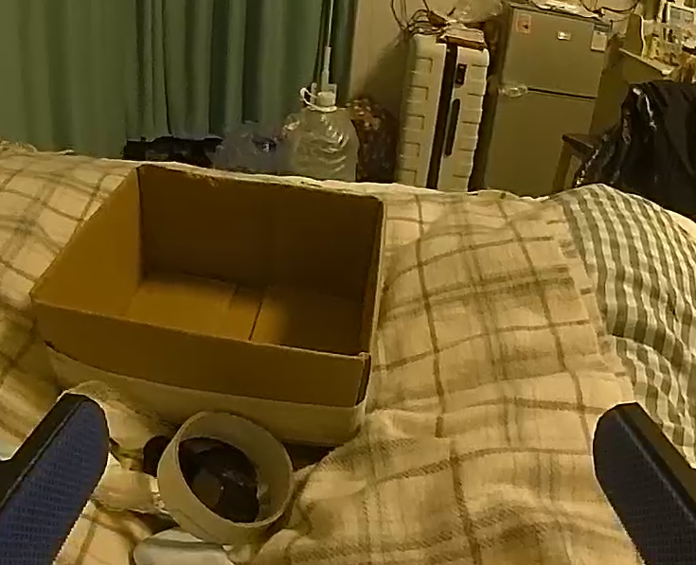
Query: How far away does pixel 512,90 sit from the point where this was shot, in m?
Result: 1.97
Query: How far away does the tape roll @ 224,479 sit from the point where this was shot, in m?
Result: 0.35
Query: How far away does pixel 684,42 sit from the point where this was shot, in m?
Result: 1.99
